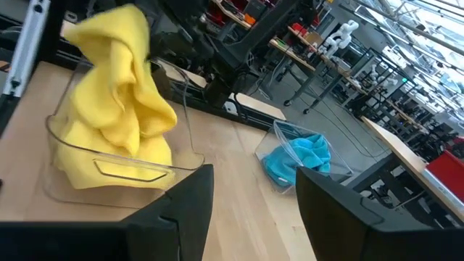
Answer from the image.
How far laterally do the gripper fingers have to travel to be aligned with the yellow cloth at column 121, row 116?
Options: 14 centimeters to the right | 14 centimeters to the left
14 centimeters to the left
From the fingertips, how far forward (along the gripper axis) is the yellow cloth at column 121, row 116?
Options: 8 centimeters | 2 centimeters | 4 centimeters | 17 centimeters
17 centimeters
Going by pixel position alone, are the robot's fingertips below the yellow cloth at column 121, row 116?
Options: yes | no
yes
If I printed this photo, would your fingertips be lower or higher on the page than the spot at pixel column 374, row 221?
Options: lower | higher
higher
